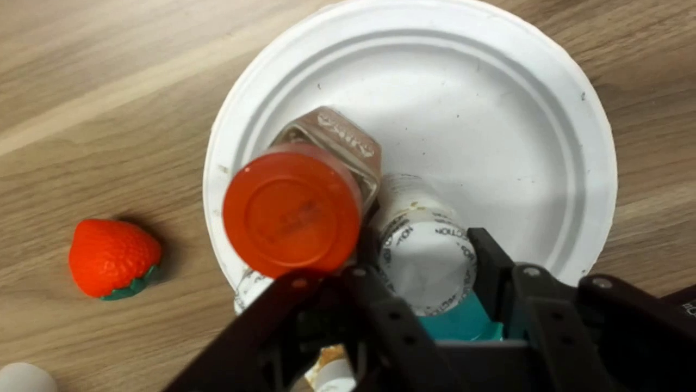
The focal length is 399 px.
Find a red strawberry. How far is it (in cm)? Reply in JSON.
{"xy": [111, 255], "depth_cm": 21.3}
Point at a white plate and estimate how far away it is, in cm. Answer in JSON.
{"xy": [587, 141], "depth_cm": 19.6}
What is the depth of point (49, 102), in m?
0.223
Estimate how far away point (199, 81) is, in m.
0.215
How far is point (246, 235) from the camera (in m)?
0.126
